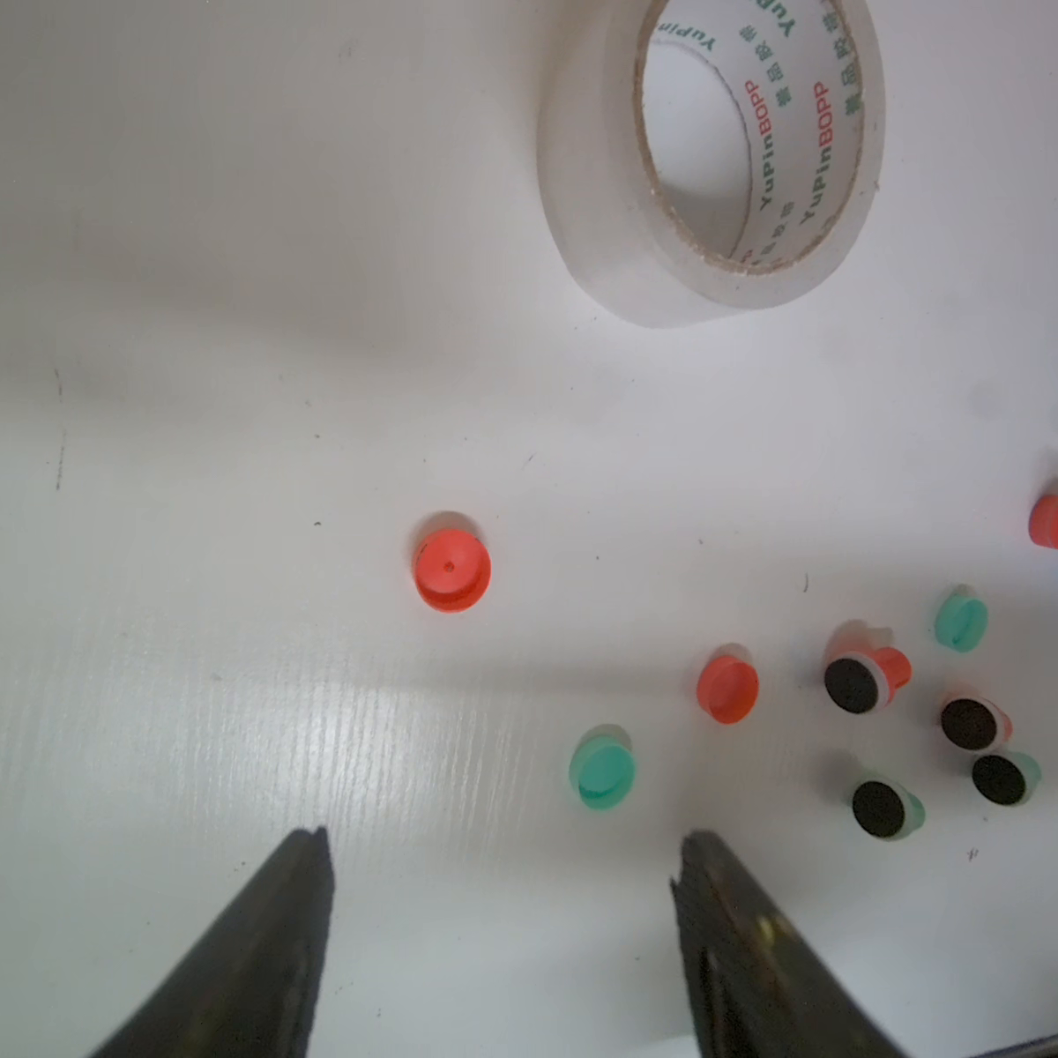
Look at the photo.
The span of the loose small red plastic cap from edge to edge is 1.1 inches.
